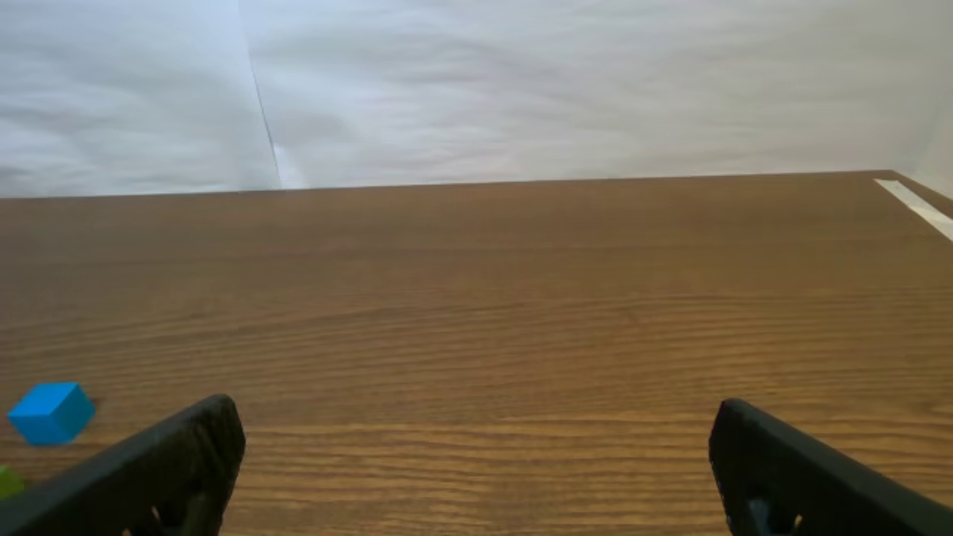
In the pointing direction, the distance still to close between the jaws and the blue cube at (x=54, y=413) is 144 mm.
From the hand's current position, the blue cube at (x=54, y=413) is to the left.
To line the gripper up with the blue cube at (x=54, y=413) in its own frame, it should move 263 mm to the left and 144 mm down.
